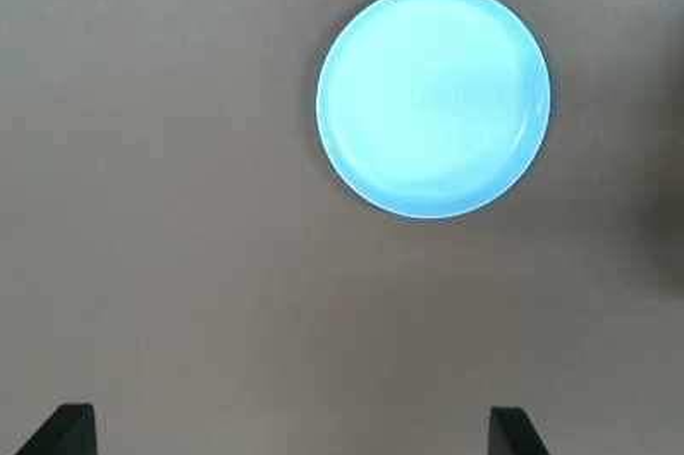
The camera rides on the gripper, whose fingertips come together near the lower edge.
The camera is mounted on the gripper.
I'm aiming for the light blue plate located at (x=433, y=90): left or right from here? right
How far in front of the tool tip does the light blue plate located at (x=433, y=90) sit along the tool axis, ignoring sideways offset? ~386 mm
